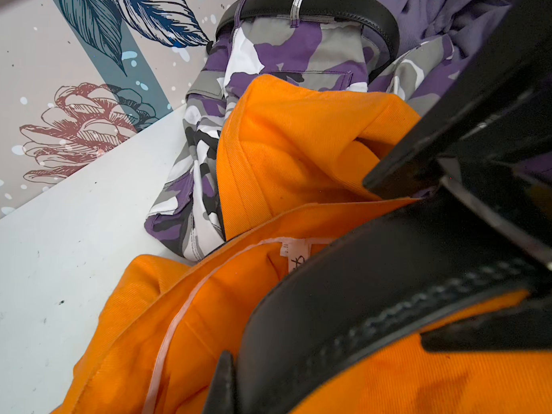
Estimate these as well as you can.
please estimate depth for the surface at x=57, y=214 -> around 39.5 centimeters
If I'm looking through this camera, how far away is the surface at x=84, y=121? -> around 46.8 centimeters
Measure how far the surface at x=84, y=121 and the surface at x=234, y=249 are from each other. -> around 46.7 centimeters
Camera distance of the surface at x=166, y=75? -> around 52.3 centimeters
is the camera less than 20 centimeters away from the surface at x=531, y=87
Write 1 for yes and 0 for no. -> 1
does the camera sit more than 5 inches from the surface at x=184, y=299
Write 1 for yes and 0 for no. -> 1
